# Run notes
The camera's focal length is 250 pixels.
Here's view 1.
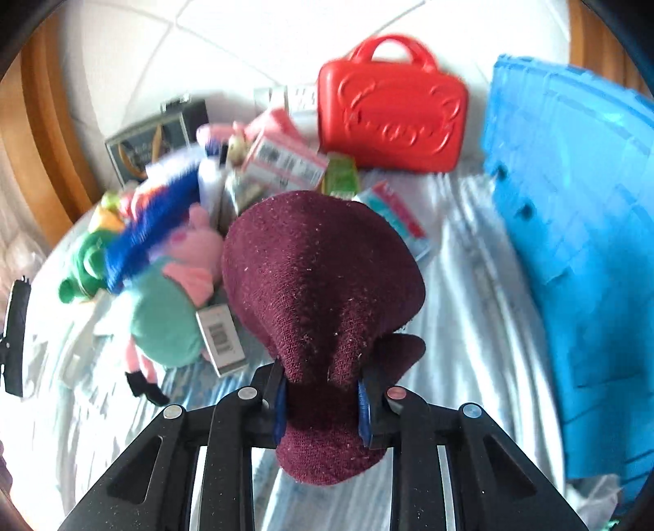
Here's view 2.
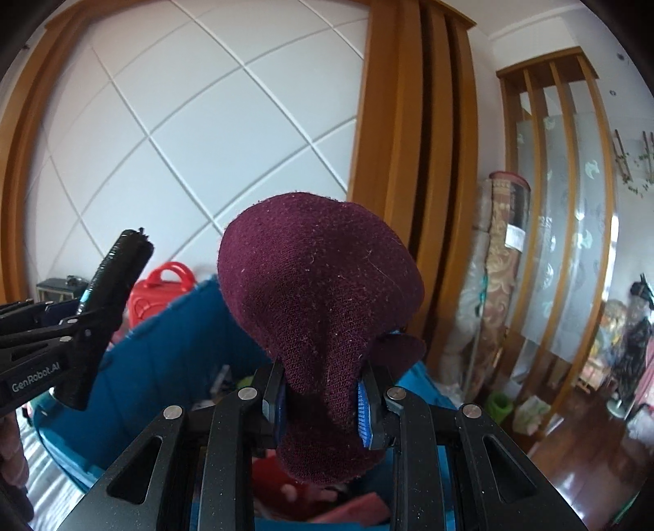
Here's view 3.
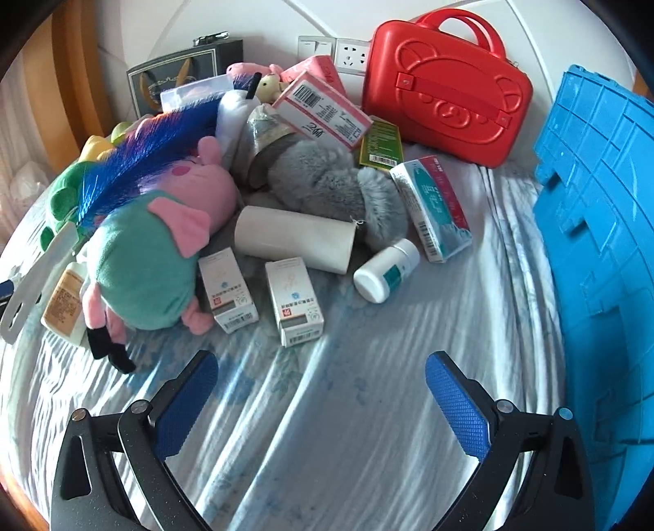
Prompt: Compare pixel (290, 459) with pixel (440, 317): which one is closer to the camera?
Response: I'd say pixel (290, 459).

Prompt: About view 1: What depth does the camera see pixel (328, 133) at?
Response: Somewhere near 16.4 in.

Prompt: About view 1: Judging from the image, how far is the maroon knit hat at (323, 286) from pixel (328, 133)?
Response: Roughly 16.4 in in a straight line.

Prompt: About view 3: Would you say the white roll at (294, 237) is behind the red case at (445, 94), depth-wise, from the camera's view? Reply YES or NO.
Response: NO

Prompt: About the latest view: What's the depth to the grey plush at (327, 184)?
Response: It's roughly 8.2 in from the lens.

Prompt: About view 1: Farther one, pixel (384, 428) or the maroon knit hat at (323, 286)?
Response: The maroon knit hat at (323, 286) lies farther out.

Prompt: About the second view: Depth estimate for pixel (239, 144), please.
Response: The depth is 28.3 in.

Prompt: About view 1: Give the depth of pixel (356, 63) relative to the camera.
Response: The depth is 12.3 in.

